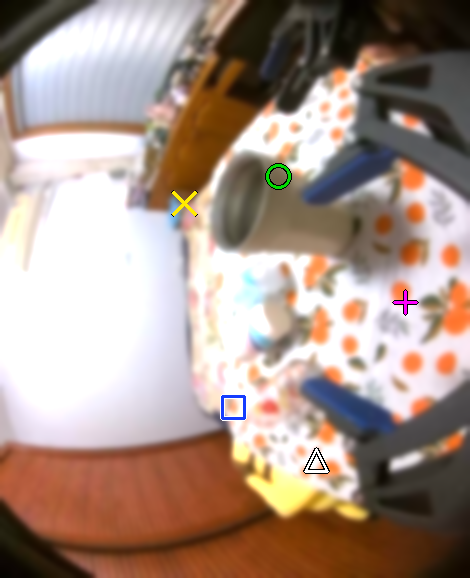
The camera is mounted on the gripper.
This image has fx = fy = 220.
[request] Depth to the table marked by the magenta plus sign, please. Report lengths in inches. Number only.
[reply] 6.6
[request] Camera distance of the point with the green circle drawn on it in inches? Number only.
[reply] 5.6
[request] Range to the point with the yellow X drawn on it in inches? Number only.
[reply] 76.1
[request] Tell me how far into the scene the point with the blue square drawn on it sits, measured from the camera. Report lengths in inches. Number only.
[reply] 17.3
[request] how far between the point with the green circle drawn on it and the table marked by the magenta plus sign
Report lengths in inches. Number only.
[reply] 6.3
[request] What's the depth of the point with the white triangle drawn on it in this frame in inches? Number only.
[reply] 9.2
